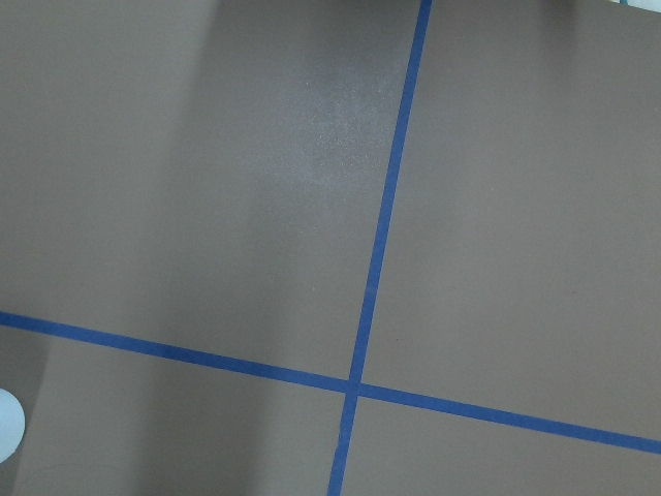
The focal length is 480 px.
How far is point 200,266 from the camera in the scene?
38.9 centimetres

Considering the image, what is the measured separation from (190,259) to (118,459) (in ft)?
0.52

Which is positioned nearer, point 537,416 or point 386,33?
point 537,416

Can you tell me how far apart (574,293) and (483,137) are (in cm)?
15.7

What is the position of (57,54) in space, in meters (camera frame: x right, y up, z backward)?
(-0.236, 0.166, -0.409)

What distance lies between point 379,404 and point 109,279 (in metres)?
0.24

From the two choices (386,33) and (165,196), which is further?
(386,33)

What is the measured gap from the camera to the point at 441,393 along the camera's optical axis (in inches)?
15.22

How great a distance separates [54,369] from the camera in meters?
0.37

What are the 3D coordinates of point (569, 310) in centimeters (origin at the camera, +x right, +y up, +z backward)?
(20.4, -5.5, -40.7)

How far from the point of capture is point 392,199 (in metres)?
0.41

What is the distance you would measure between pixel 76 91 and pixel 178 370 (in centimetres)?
25.1

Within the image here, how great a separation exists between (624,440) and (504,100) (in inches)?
12.15

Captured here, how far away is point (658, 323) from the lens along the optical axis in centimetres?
41.1

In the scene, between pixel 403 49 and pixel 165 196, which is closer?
pixel 165 196

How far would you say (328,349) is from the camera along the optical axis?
38.5 cm

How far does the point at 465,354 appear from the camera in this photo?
1.291ft

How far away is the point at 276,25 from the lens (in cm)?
42.9

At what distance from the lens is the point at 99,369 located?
14.52 inches

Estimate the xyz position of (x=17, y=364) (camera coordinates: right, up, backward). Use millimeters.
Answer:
(-241, -91, -364)

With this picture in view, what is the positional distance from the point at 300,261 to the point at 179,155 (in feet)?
0.45
